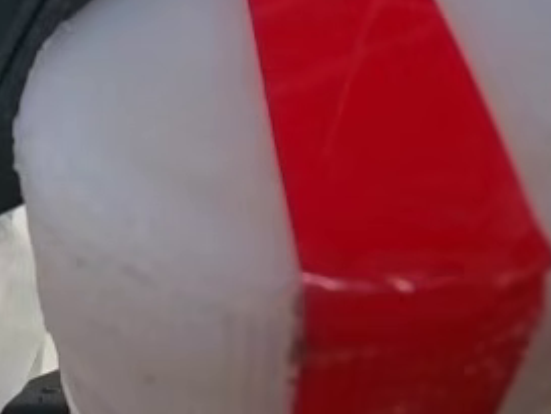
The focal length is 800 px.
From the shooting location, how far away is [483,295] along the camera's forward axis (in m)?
0.057

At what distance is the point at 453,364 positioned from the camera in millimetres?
57

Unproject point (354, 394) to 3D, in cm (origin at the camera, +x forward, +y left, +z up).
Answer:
(5.7, -0.6, -1.3)

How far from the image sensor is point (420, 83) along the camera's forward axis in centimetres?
5.9

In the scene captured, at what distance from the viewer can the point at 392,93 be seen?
0.191 feet

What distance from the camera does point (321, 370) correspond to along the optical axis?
56 mm

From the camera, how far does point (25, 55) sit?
63 millimetres

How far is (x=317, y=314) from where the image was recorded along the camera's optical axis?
5.5cm

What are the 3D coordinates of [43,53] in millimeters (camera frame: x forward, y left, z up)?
(60, 17, 11)

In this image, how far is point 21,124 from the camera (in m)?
0.056

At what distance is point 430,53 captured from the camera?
59 mm

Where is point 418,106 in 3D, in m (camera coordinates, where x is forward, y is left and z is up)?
(0.058, -0.010, 0.007)
